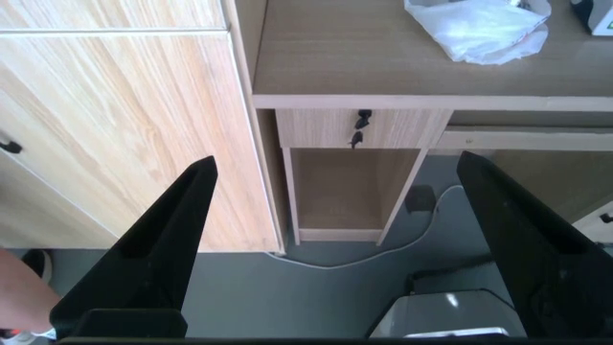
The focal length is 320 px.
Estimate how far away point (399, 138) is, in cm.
58.4
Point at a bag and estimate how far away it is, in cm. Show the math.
Location: (478, 27)
Opposite edges: (427, 32), (548, 32)
Span in the image = 548 - 427 = 121 px
True span ≈ 18.8 cm
Distance from the camera = focal length · true span / span in the image = 320 · 18.8 / 121 = 49.7 cm
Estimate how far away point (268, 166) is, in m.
0.650
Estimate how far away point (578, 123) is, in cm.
57.0
